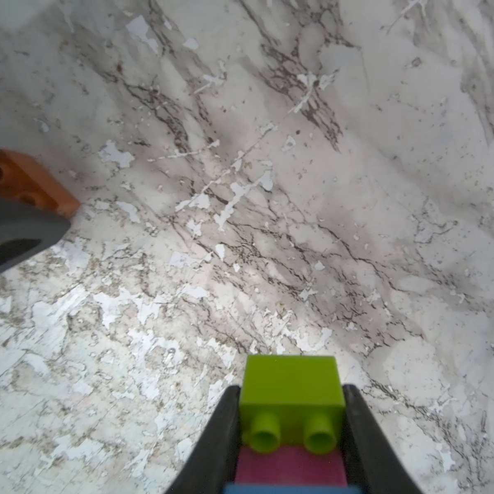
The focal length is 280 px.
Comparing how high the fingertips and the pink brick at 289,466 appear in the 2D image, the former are higher.
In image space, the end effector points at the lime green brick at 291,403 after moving up.
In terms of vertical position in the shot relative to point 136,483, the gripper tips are further up.
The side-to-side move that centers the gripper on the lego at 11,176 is 0.116 metres to the left.
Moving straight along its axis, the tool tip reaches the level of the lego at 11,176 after 0.053 metres.
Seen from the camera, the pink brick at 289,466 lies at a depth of 0.078 metres.
